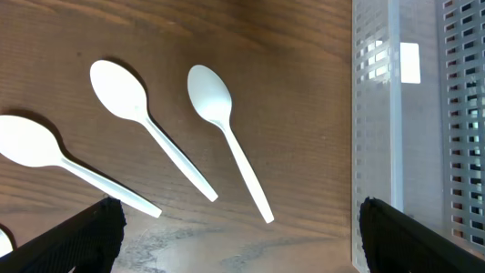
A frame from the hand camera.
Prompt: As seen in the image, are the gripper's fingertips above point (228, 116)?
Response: No

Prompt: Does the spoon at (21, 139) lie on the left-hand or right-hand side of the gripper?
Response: Left

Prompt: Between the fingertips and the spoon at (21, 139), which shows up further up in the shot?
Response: The spoon at (21, 139)

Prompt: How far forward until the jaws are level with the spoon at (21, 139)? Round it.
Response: 15 cm

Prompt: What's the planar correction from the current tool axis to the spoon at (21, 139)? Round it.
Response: Left 19 cm, down 7 cm

